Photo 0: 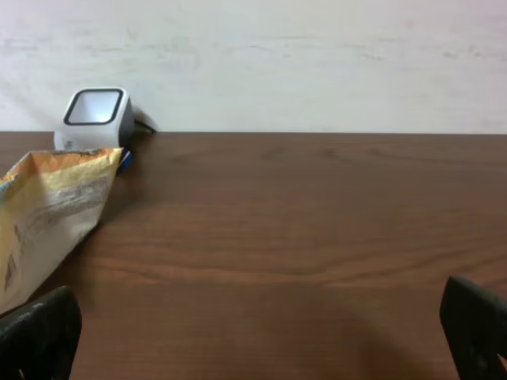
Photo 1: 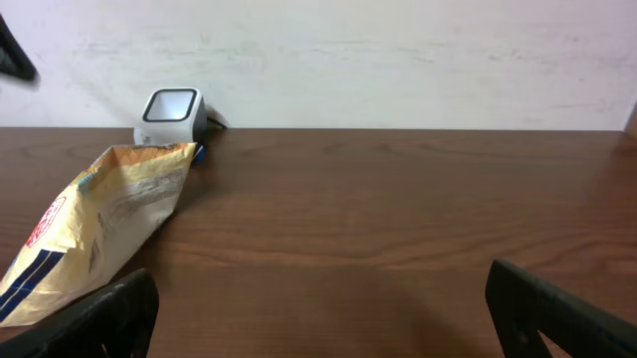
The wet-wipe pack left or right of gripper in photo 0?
Left.
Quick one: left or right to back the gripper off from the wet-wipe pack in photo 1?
Right.
